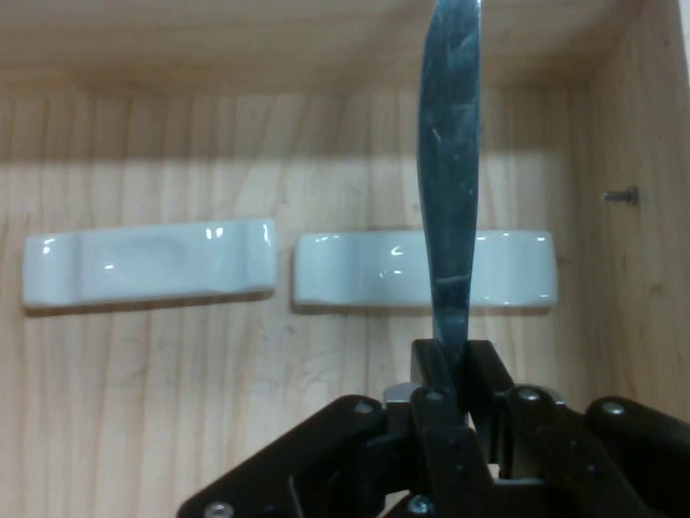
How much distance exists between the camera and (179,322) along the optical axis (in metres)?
0.30

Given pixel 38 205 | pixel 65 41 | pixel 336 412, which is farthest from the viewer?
pixel 38 205

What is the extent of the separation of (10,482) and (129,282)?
10.0 cm

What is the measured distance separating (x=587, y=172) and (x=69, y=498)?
0.886ft

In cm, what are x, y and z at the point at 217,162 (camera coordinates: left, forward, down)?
(6.2, 31.3, -4.6)

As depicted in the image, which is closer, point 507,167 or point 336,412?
point 336,412

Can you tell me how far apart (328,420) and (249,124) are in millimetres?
215

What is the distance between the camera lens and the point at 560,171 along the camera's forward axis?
30.2cm

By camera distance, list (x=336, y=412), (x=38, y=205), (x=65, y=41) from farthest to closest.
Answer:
1. (x=38, y=205)
2. (x=65, y=41)
3. (x=336, y=412)

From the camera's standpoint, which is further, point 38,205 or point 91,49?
point 38,205

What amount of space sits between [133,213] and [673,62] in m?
0.23

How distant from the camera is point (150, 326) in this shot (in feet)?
0.97

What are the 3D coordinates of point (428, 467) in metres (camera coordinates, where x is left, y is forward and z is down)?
(-0.013, 0.105, 0.034)

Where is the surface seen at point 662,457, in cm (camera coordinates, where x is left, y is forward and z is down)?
(-5.8, 12.0, 3.6)

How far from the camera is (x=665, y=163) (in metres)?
0.23

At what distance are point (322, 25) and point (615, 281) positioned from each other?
0.16 meters

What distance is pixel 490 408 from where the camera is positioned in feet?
0.48

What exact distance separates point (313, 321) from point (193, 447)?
0.245ft

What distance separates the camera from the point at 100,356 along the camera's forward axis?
0.967 ft

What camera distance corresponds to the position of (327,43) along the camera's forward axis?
28.2 centimetres

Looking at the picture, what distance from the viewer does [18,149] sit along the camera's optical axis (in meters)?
0.32

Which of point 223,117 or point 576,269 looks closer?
point 576,269

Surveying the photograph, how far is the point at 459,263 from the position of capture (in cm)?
17.7
